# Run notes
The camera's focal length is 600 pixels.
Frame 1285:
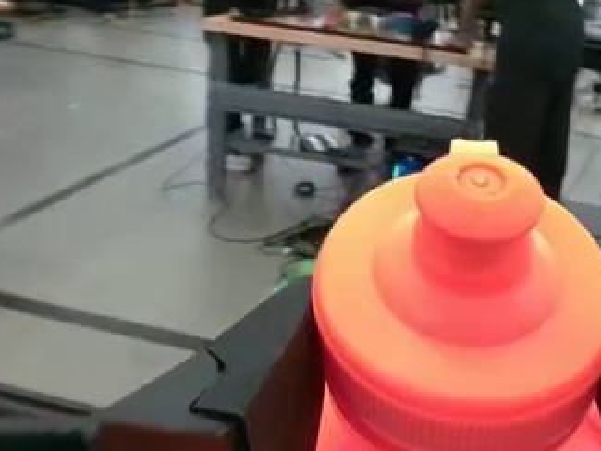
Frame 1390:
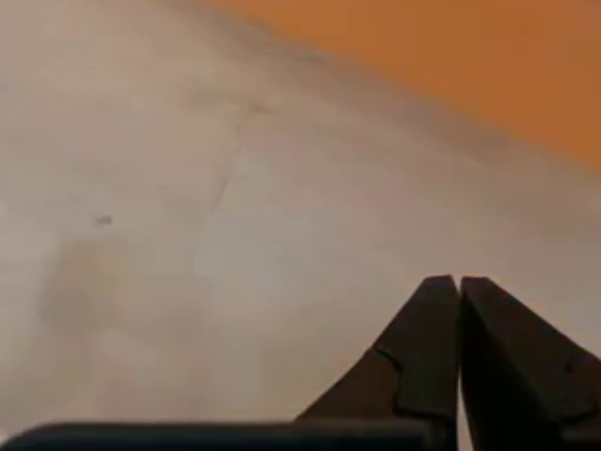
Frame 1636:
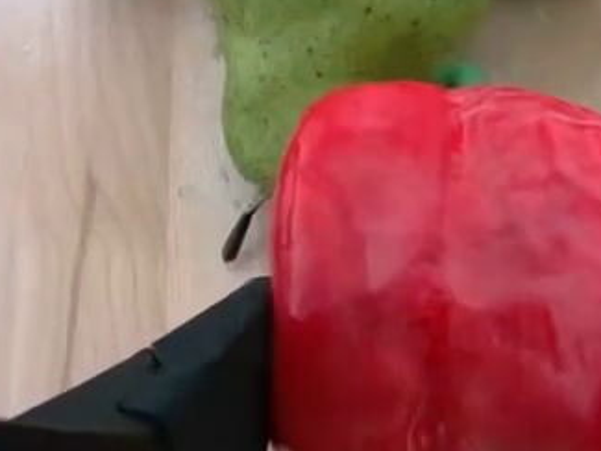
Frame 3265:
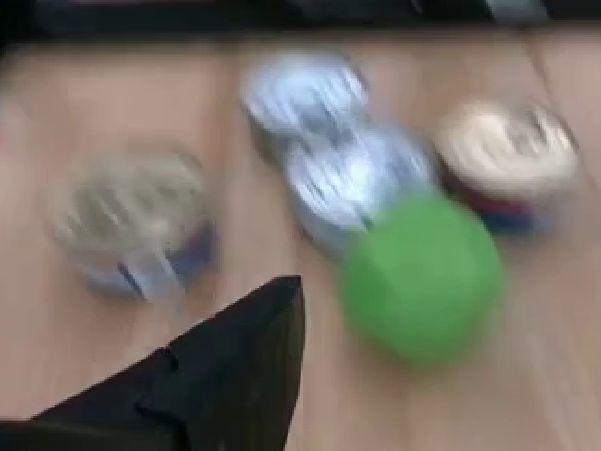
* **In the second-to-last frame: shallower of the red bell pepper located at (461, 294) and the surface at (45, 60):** the red bell pepper located at (461, 294)
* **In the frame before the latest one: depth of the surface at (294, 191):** 0.09 metres
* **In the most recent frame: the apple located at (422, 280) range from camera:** 0.26 metres
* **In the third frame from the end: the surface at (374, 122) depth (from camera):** 0.17 metres
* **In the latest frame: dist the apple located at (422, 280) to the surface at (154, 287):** 0.15 metres
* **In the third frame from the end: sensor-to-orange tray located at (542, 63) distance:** 0.13 metres
